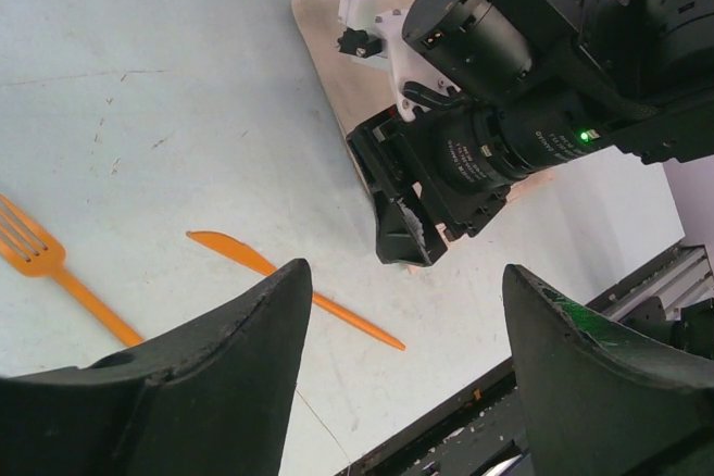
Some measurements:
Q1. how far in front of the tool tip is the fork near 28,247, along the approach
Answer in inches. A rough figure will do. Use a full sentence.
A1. Along the tool axis, the fork near 28,247 sits beyond the tool tip by 3 inches.

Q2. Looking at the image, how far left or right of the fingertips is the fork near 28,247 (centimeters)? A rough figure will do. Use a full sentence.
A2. The lateral move that lines the hand up with the fork near 28,247 is 21 centimeters left.

